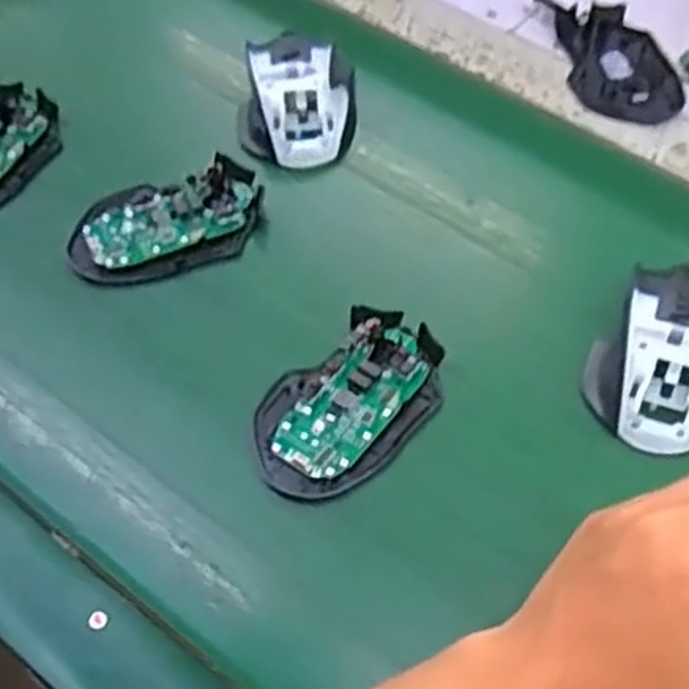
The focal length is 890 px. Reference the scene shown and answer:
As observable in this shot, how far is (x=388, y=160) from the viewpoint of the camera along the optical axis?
59.5 cm

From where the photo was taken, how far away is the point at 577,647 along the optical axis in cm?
29.6

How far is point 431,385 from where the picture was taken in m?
0.473

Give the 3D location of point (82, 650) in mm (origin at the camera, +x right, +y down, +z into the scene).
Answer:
(-119, 141, 402)

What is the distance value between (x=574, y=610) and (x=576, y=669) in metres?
0.021

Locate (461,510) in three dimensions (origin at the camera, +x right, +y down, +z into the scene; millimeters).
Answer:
(59, 85, 440)

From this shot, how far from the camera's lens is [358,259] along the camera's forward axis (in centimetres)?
52.7

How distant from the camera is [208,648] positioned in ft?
1.325

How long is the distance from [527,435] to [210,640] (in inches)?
7.40

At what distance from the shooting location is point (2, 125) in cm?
60.7

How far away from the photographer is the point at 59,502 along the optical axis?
452mm

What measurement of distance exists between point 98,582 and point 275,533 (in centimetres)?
8.7

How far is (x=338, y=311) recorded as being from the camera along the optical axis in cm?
50.2

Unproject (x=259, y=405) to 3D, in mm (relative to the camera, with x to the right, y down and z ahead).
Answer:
(-44, 35, 472)

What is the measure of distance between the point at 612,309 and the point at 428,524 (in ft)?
0.530

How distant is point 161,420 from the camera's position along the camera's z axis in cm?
47.3

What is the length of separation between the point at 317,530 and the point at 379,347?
0.345ft
